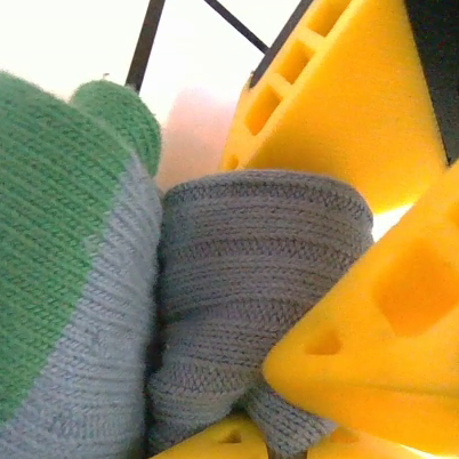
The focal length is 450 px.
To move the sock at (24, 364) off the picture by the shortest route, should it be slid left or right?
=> left
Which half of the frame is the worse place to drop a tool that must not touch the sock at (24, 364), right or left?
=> left
